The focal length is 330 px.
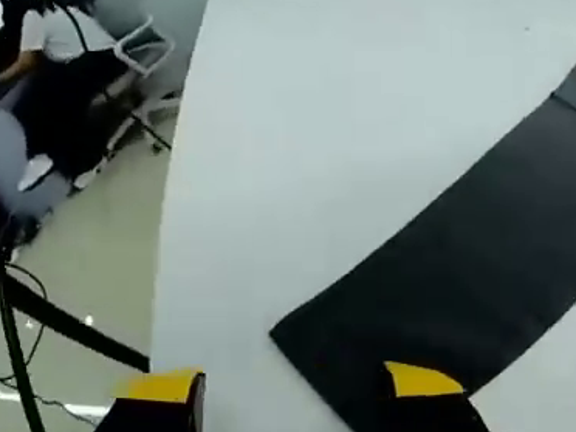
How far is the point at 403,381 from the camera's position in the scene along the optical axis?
80mm

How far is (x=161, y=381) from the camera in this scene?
89 mm

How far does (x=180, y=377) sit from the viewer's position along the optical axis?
93mm

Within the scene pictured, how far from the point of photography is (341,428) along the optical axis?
0.123m

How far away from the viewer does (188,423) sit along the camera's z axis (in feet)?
0.236
